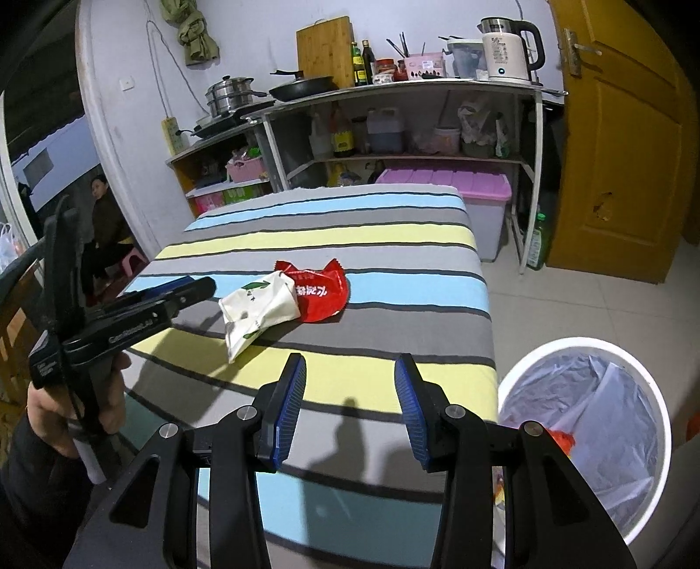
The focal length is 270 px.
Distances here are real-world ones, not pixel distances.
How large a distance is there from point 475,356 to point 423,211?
0.804ft

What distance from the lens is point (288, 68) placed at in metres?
1.043

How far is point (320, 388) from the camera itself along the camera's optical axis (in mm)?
195

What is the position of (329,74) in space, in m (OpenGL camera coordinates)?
(-0.089, 1.035, -0.958)

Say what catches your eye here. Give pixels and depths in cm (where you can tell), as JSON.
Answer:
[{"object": "striped table", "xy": [394, 245], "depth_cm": 31.4}, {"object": "purple-lidded box", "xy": [455, 184]}, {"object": "white bin", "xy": [586, 431]}, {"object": "yellow door", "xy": [621, 145]}, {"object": "kettle", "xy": [508, 48]}, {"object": "red wrapper", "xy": [320, 291], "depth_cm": 26.4}]

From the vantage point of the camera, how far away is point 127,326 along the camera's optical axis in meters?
0.125

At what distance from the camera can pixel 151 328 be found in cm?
13.8

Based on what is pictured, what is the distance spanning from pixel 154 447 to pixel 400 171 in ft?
3.976

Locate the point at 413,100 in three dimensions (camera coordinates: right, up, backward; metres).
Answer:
(0.304, 0.900, -0.987)

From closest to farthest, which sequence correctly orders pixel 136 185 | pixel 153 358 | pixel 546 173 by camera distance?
1. pixel 153 358
2. pixel 546 173
3. pixel 136 185

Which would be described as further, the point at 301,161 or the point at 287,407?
the point at 301,161

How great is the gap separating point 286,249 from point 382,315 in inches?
7.37

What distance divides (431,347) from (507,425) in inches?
8.55

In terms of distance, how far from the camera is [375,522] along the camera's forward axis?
11.5 centimetres

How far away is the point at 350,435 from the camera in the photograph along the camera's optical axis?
0.163m

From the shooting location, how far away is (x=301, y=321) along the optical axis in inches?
9.85

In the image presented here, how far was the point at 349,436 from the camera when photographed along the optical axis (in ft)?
0.533

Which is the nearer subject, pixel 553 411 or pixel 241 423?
pixel 241 423
